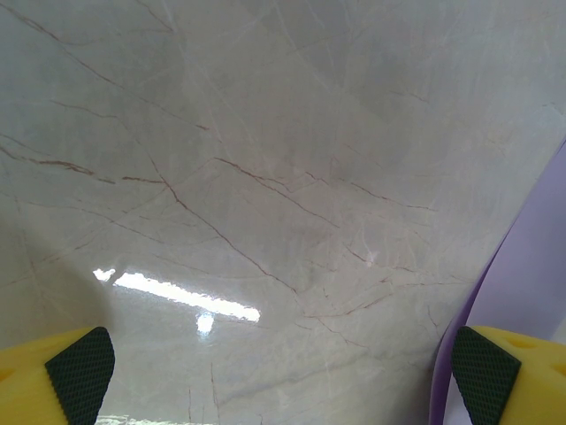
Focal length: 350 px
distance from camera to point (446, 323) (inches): 6.5
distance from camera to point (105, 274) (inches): 3.7
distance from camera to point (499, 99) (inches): 5.0
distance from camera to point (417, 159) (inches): 4.8
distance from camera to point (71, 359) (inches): 3.0
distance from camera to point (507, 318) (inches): 7.4
